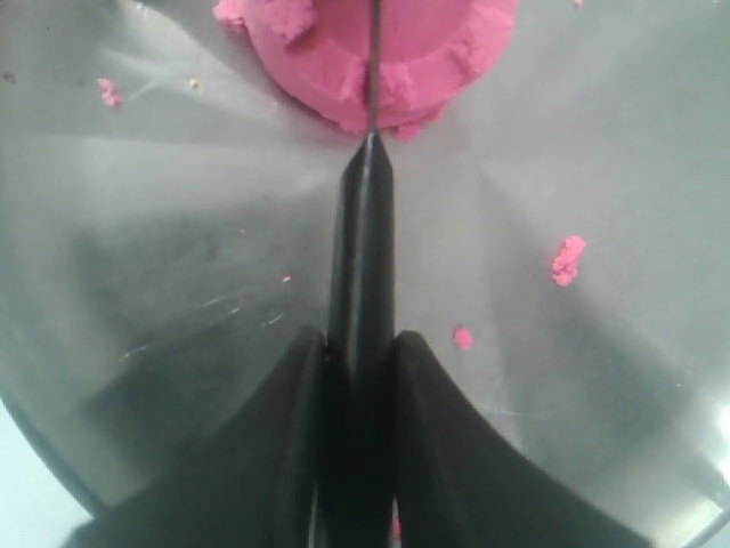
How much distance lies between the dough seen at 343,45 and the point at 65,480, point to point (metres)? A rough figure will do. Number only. 0.12
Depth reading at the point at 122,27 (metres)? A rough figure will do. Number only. 0.15
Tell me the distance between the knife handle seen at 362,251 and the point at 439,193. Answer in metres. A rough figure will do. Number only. 0.06
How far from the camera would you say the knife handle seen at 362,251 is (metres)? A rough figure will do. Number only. 0.11
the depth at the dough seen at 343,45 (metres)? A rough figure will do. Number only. 0.13
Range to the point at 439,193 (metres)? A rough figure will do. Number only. 0.17
